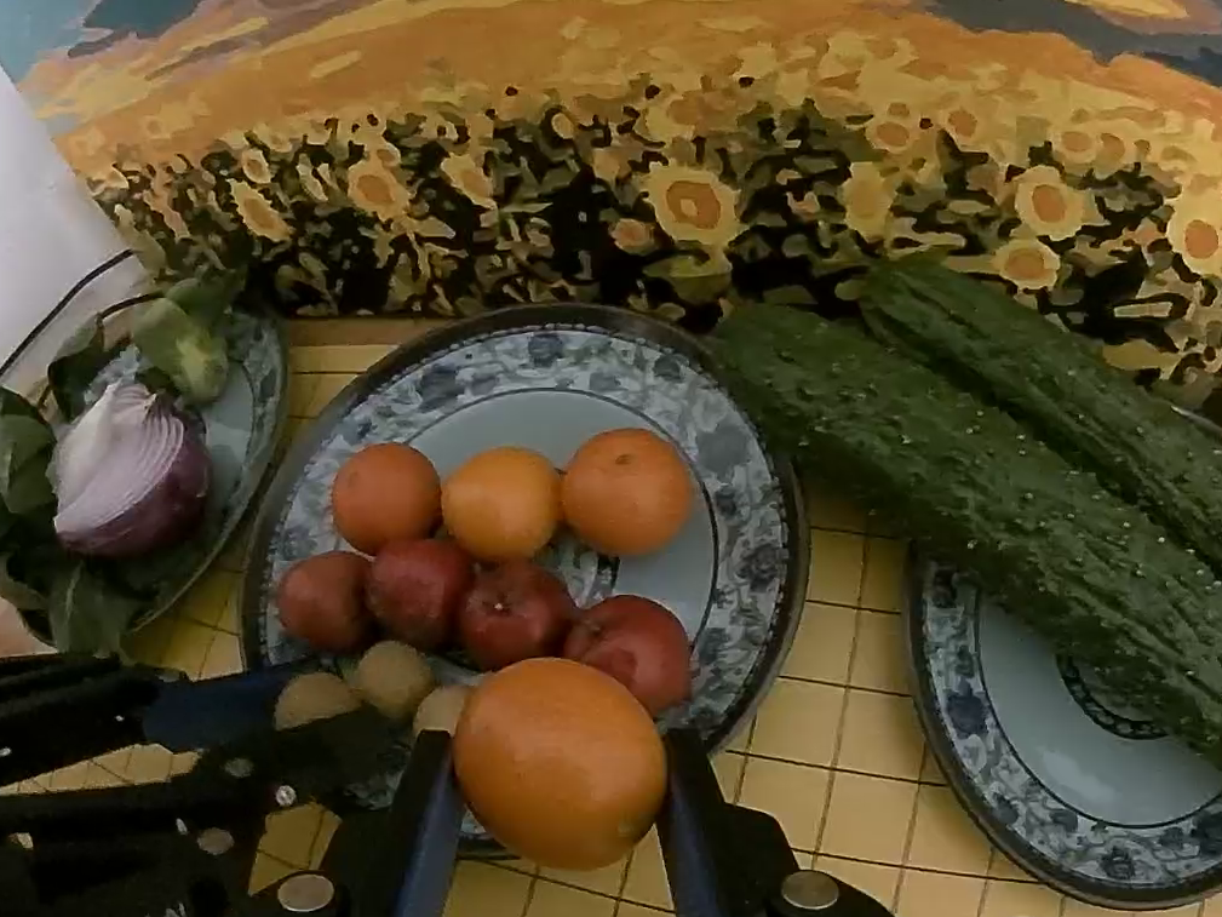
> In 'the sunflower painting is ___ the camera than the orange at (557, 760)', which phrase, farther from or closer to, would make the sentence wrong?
closer to
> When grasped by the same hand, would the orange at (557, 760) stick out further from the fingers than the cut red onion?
no
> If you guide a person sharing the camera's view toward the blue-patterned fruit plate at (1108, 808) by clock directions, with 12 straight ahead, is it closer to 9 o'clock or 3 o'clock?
3 o'clock
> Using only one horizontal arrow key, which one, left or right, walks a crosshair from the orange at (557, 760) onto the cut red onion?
left
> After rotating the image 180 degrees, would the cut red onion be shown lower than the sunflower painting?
no
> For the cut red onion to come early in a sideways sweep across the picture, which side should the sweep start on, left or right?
left
